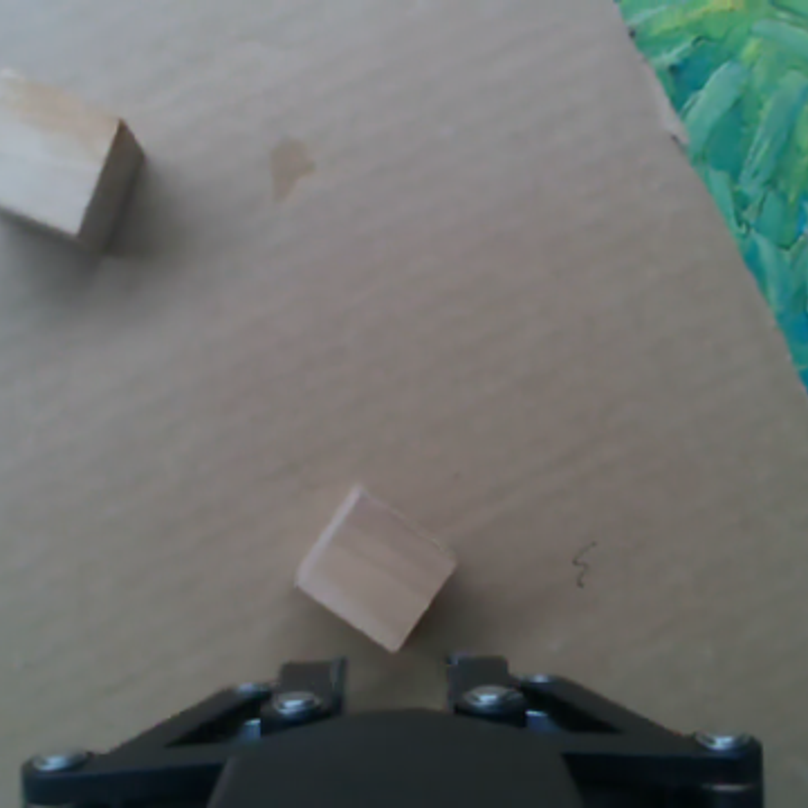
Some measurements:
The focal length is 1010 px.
[request] Which image half, right or left, should the arm drop a lid in so it shares a side with the part of the cardboard at pixel x=41, y=438?
[reply] Left.
[request] Left or right: which direction should I push the cardboard at pixel x=41, y=438 to widen its gap from the photo's centre line?
[reply] Left.
